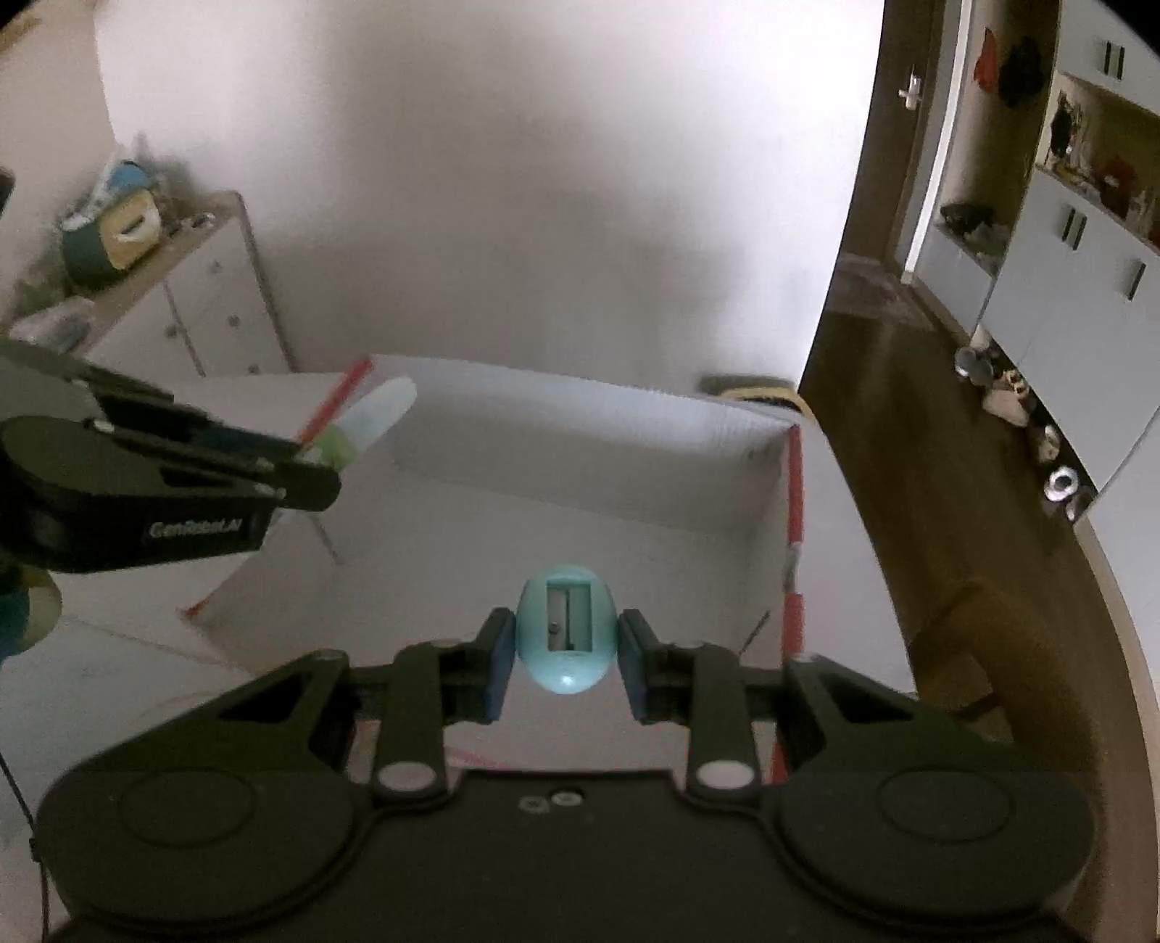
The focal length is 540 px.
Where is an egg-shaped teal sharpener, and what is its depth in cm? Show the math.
Pixel: (565, 616)
Edges: (566, 565), (566, 693)
Apparent size = 693 - 565 = 128 px
Real size ≈ 3.5 cm
Depth = focal length × real size / apparent size = 540 × 3.5 / 128 = 14.8 cm
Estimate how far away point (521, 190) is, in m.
0.89
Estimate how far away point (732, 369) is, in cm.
119.5
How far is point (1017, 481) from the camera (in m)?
1.38
